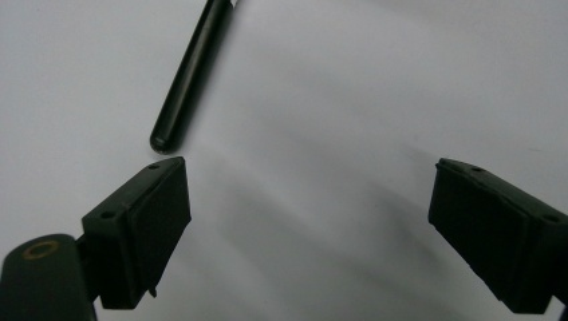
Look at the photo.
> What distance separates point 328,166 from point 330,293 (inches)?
About 1.9 inches, straight-line.
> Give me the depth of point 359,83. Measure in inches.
Approximately 5.0 inches.
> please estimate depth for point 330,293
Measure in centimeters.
Around 10.5 centimeters.
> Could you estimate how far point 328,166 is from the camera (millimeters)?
117 millimeters.
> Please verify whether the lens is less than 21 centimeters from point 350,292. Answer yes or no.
yes
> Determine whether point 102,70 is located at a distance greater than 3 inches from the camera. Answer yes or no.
yes
